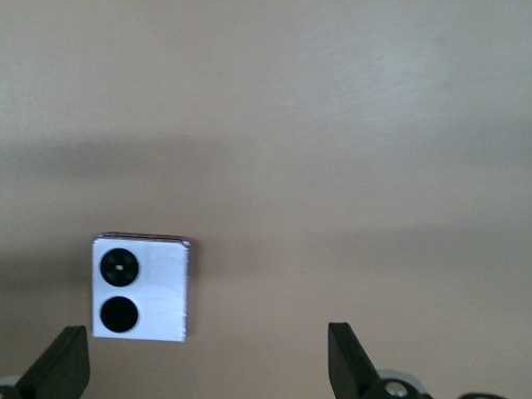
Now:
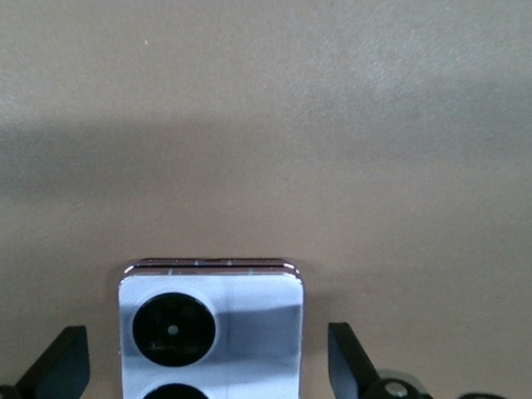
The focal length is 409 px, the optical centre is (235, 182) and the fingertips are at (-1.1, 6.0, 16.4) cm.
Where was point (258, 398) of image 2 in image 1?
[162, 307]
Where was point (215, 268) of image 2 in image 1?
[142, 238]
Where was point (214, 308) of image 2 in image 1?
[140, 257]
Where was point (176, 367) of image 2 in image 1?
[120, 287]
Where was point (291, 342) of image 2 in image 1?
[179, 278]
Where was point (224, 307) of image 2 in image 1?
[145, 258]
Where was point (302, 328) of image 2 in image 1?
[186, 271]
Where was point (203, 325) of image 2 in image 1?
[134, 266]
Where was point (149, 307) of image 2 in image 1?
[107, 255]
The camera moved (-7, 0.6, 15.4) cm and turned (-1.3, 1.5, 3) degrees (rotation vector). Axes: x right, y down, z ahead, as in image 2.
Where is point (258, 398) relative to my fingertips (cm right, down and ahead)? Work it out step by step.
Match in image 1: (162, 307)
Lens distortion: small
With the camera's turn undone = (162, 307) rotated by (1.3, -1.5, -3) degrees = (158, 301)
Disparity in x = 158 - 258 = -100 px
Pixels from centre = 158 - 235 = -77 px
Depth = (focal length * move right - pixels from centre * move ahead) / disparity = (409 * (-7) - (-77) * 15.4) / (-100) = (-2863 - (-1185.8)) / (-100) = -1677.2 / (-100) = 16.8 cm
Right of the camera = (x - centre x) * depth / focal length = (258 - 235) * 16.8 / 409 = 0.9 cm
Down from the camera = (y - centre y) * depth / focal length = (398 - 182) * 16.8 / 409 = 8.9 cm
From the fingertips = (right, down, depth) - fingertips = (0.9, 8.9, 16.8) - (-1.1, 6.0, 16.4) = (2.0, 2.9, 0.4) cm
Would the fingertips close on that exact spot? no
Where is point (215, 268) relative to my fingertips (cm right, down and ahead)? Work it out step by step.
Match in image 1: (142, 238)
Lens distortion: small
With the camera's turn undone = (142, 238) rotated by (1.3, -1.5, -3) degrees = (134, 234)
Disparity in x = 134 - 215 = -81 px
Pixels from centre = 134 - 235 = -101 px
Depth = (focal length * move right - pixels from centre * move ahead) / disparity = (409 * (-7) - (-101) * 15.4) / (-81) = (-2863 - (-1555.4)) / (-81) = -1307.6 / (-81) = 16.1 cm
Right of the camera = (x - centre x) * depth / focal length = (215 - 235) * 16.1 / 409 = -0.8 cm
Down from the camera = (y - centre y) * depth / focal length = (268 - 182) * 16.1 / 409 = 3.4 cm
From the fingertips = (right, down, depth) - fingertips = (-0.8, 3.4, 16.1) - (-1.1, 6.0, 16.4) = (0.3, -2.6, -0.3) cm
Would the fingertips close on that exact spot? no
